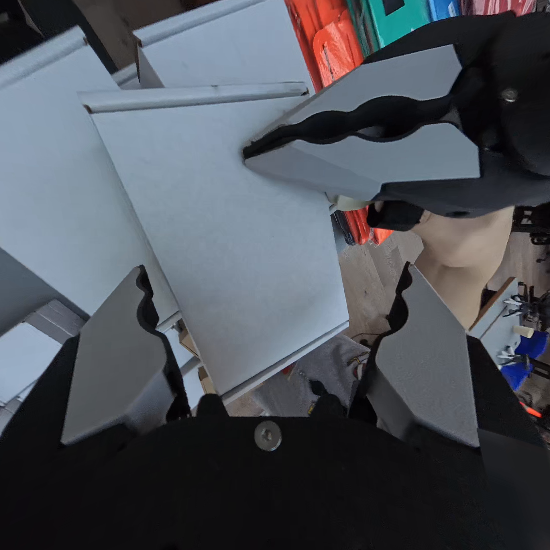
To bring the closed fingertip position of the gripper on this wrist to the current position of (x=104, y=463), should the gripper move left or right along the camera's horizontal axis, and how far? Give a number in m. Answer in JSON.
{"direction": "left", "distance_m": 0.036}

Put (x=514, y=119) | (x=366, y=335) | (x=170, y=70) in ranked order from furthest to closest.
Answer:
(x=366, y=335)
(x=170, y=70)
(x=514, y=119)

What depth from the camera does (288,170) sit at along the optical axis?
10.9 centimetres

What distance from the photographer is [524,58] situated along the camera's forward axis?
0.097 metres

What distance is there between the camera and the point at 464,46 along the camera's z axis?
4.04 inches

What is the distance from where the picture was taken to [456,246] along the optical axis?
0.141m

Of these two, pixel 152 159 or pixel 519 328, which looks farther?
pixel 519 328

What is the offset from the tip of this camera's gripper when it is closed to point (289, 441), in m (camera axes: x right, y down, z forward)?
(0.004, 0.050, -0.103)

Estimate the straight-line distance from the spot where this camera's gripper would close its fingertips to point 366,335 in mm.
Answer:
2411

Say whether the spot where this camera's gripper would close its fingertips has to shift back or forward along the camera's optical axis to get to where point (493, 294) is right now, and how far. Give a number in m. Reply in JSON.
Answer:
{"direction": "forward", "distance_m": 1.594}

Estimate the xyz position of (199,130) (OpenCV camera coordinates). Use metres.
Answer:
(-0.034, -0.065, 0.104)

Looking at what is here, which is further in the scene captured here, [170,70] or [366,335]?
[366,335]

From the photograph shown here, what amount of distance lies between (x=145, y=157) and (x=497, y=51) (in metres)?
0.155

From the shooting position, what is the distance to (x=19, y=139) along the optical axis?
0.116 m

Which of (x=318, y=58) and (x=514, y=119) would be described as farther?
(x=318, y=58)

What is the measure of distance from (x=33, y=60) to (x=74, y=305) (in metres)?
0.688

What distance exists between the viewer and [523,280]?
3791mm

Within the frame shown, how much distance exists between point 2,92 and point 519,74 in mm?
231

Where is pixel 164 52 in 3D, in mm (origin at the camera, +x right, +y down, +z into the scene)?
(-64, -128, 133)

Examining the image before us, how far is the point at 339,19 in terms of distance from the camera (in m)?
0.577

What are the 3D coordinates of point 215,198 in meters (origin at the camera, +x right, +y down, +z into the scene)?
(-0.029, -0.037, 0.111)

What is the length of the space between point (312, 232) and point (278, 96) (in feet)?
0.238

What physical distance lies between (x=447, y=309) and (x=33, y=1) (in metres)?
0.921

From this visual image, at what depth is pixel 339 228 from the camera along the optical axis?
0.969m

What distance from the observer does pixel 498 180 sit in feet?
0.315

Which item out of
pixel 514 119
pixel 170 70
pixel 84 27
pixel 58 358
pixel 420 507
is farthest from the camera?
pixel 84 27

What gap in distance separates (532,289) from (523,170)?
572.9cm
